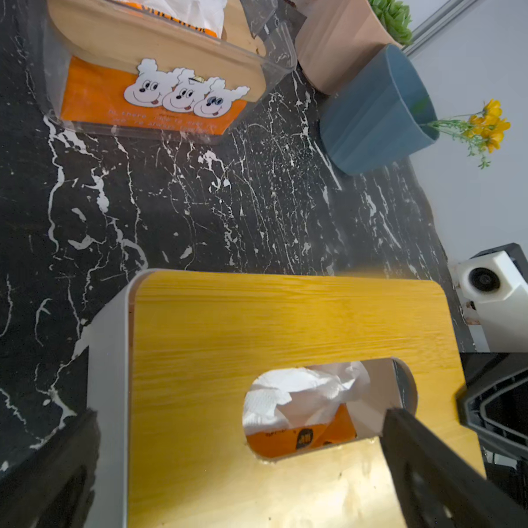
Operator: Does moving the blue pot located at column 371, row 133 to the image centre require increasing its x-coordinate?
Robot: No.
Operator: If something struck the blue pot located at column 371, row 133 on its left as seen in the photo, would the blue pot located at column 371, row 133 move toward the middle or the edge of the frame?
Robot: The edge.
